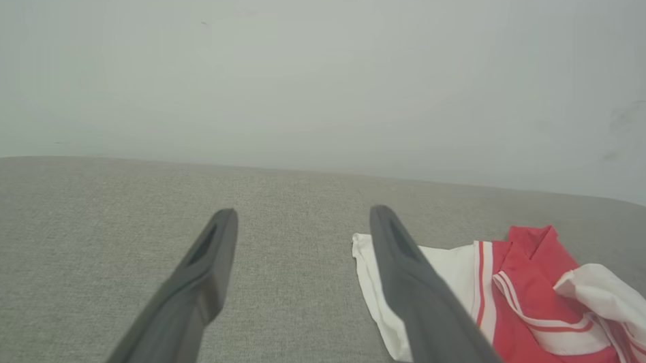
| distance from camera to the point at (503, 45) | 23in |
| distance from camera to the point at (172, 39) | 21in |
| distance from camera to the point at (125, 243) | 11in |
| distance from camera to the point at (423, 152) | 26in |
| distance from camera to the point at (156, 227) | 12in |
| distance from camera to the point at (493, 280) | 11in |
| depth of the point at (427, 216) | 16in |
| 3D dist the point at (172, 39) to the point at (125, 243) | 15in |
